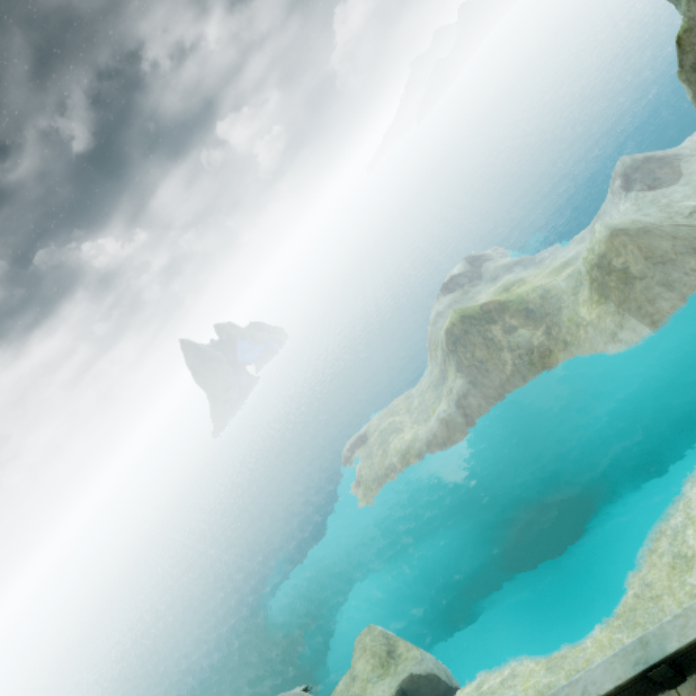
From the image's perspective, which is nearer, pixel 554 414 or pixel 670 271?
pixel 670 271

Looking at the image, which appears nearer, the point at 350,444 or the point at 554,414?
the point at 554,414

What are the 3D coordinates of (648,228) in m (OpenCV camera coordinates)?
(21.96, -8.78, 39.17)

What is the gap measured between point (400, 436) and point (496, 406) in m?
12.4

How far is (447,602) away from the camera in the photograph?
132 ft

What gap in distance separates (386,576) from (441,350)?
23520mm

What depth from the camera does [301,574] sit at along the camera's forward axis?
5832 centimetres

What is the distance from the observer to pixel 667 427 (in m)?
34.6

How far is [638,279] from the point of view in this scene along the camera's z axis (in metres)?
38.9

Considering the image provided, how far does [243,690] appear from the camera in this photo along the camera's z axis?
2272 inches

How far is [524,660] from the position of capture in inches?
1084

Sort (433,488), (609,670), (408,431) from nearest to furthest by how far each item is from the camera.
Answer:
(609,670)
(433,488)
(408,431)

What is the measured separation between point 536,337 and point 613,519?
1836 cm

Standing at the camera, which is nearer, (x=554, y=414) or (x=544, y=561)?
(x=544, y=561)

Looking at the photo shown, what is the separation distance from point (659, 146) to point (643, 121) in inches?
400

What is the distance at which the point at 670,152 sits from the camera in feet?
153

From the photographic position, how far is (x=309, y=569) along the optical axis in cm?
5785

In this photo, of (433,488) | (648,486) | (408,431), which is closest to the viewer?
(648,486)

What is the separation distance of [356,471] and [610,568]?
119ft

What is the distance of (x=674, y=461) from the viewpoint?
3240 centimetres

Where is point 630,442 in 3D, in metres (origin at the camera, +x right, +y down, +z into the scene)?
(19.20, 6.55, 35.98)

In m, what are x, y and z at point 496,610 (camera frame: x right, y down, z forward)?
(9.49, 17.08, 33.16)

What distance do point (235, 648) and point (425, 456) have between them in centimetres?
4164
